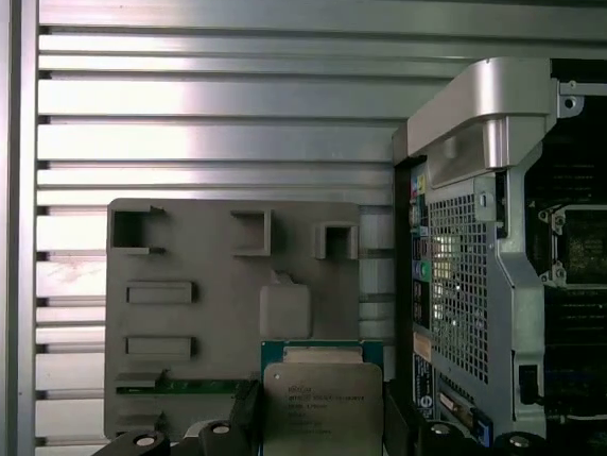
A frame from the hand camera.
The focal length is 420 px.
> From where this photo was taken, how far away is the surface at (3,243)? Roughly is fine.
35 cm
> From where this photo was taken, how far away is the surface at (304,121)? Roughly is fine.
38 cm
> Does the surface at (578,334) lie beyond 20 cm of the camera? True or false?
true
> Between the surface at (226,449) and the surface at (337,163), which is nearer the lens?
the surface at (226,449)
